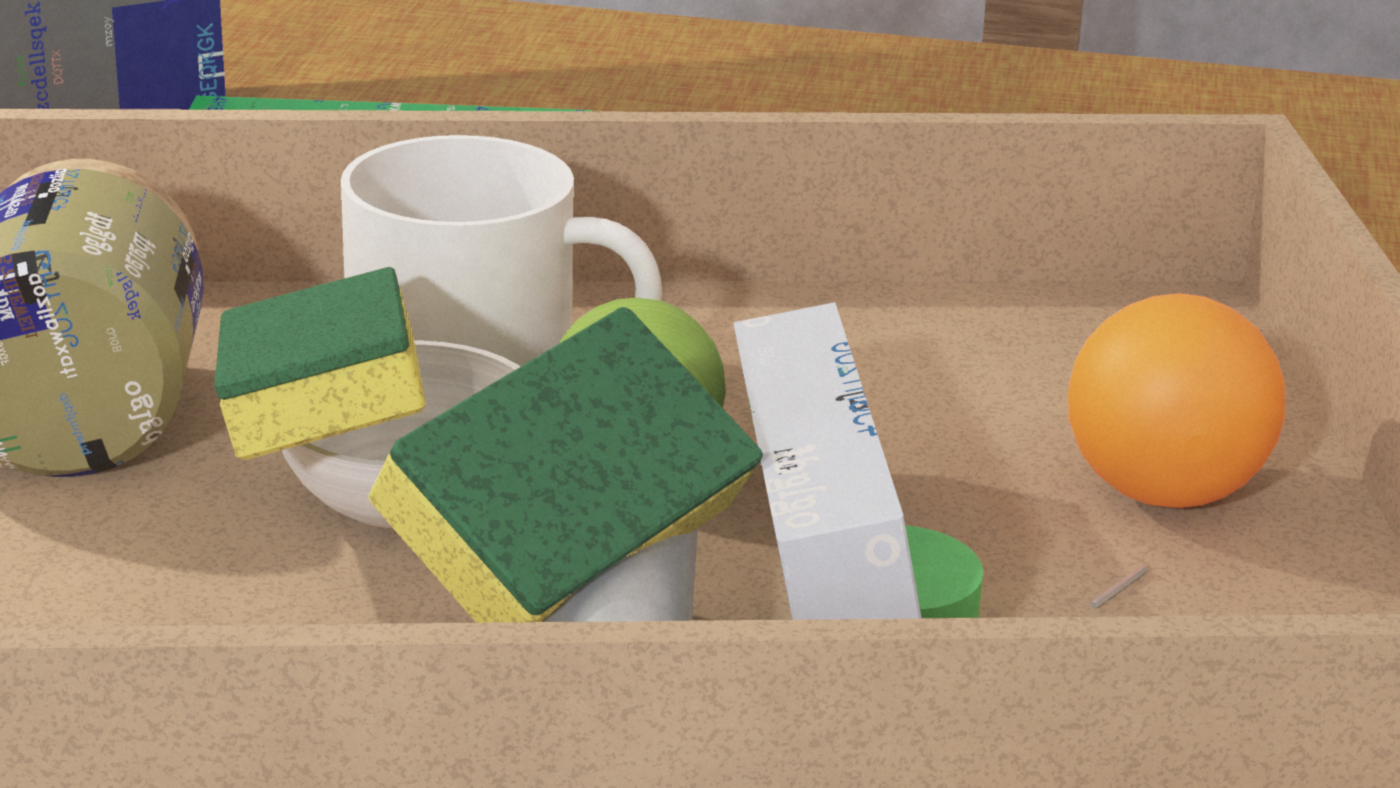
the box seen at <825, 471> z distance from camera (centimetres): 79.7
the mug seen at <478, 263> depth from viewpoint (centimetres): 94.8
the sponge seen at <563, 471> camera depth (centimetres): 77.9
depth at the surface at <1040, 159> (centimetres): 108.1
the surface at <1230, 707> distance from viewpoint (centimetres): 73.9
